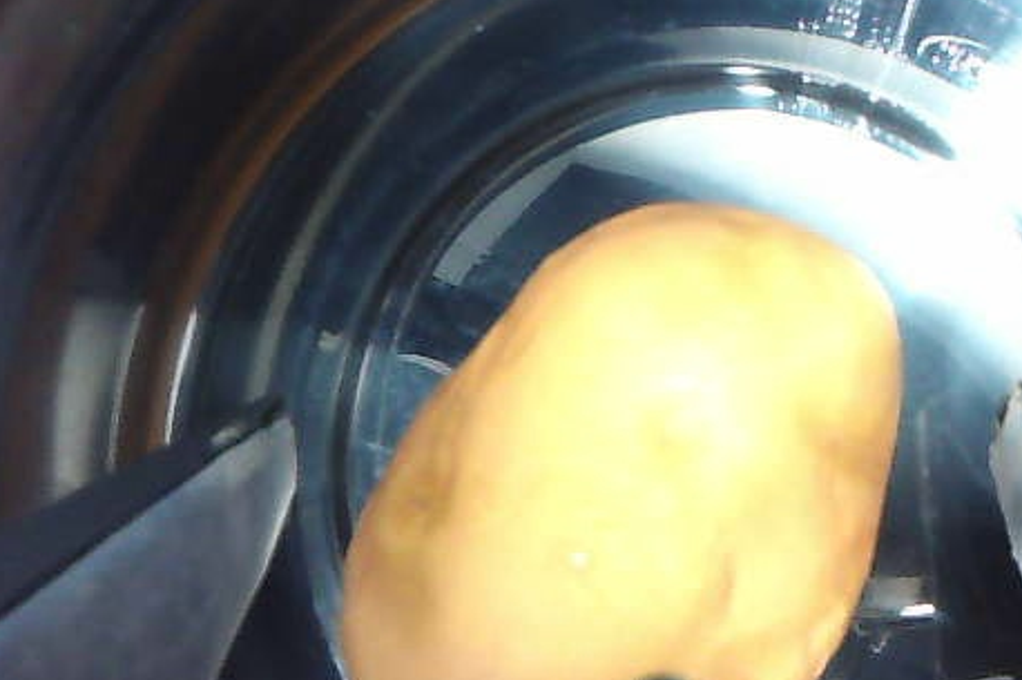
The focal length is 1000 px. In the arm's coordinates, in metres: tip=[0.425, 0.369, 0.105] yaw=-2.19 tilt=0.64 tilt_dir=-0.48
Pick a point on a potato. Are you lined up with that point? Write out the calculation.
Potato: at (630, 478)
Going straight down, the gripper lands at: (646, 422)
Offset right in the image ~ 0.001 m
Offset up in the image ~ -0.008 m
Image right, in the arm's axes = (cos(yaw), sin(yaw)) = (cos(-2.19), sin(-2.19)) = (-0.580, -0.814)
Image up, in the arm's axes = (-sin(yaw), cos(yaw)) = (0.814, -0.580)
Move = offset right * image right + offset up * image up = 0.001 * (-0.580, -0.814) + (-0.008) * (0.814, -0.580) = (-0.007, 0.004) m
New position = tip + move = (0.425, 0.369) + (-0.007, 0.004) = (0.418, 0.373) m
Length of the move = sqrt((-0.007)**2 + 0.004**2) = 0.008 m
Lined up (within 0.02 m)? 0.008 < 0.02, so yes
